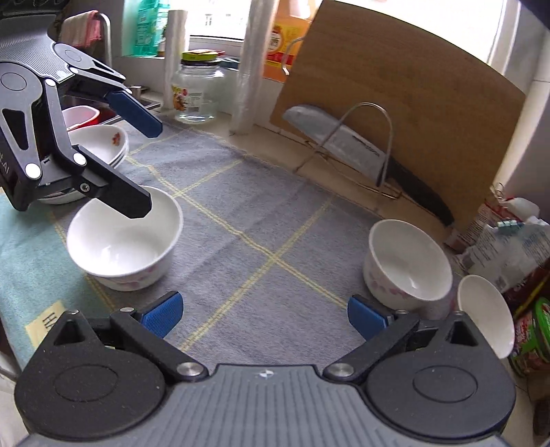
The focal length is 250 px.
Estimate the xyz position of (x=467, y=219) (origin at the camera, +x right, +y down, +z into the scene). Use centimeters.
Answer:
(28.9, -2.3, 28.2)

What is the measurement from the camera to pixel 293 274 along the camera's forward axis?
0.857ft

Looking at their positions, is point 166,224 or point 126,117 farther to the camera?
point 166,224

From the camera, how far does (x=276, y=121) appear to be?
388 millimetres

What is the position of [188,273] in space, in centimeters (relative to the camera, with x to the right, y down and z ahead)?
(-7.5, 3.7, 23.8)

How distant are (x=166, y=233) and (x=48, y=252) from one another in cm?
15.7

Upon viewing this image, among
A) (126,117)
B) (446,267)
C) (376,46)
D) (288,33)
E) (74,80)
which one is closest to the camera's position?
(74,80)

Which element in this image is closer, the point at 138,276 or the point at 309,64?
the point at 138,276

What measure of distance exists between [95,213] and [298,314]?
0.229 meters

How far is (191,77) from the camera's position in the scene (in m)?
0.408

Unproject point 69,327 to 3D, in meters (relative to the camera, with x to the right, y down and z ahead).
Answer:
(-0.066, 0.031, 0.063)

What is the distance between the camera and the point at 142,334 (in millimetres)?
73

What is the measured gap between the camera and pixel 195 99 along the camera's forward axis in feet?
1.434

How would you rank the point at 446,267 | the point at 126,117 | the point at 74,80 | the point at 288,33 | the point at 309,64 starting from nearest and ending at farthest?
the point at 74,80, the point at 126,117, the point at 446,267, the point at 309,64, the point at 288,33

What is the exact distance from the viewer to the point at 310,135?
36.5 centimetres

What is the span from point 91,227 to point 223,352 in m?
0.179

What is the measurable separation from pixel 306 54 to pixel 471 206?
0.338 meters

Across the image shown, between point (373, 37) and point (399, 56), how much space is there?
0.161 ft

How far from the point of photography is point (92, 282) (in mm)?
209

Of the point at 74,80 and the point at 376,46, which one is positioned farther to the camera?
the point at 376,46

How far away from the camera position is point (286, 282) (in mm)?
253

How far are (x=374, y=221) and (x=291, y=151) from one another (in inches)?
8.04

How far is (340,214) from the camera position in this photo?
1.123 feet
